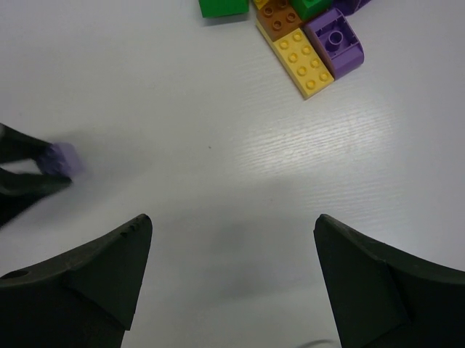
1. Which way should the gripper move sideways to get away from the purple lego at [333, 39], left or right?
Left
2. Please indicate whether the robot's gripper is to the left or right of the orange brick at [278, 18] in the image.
Left
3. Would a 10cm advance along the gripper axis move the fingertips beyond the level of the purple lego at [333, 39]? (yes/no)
No
